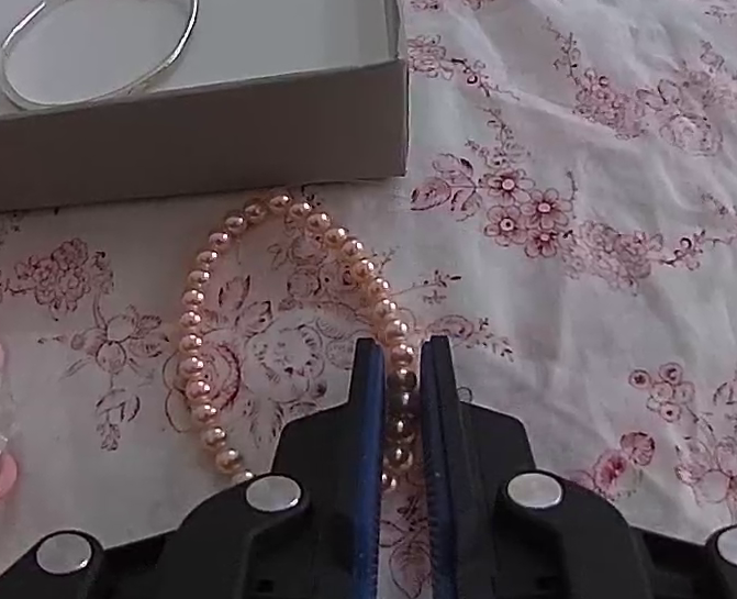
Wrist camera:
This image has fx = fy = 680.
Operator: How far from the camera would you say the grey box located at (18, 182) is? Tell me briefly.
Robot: 14.5 centimeters, roughly.
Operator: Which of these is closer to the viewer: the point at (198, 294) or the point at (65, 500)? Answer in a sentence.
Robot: The point at (65, 500) is closer.
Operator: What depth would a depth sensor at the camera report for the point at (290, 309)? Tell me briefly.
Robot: About 14.0 centimeters from the camera.
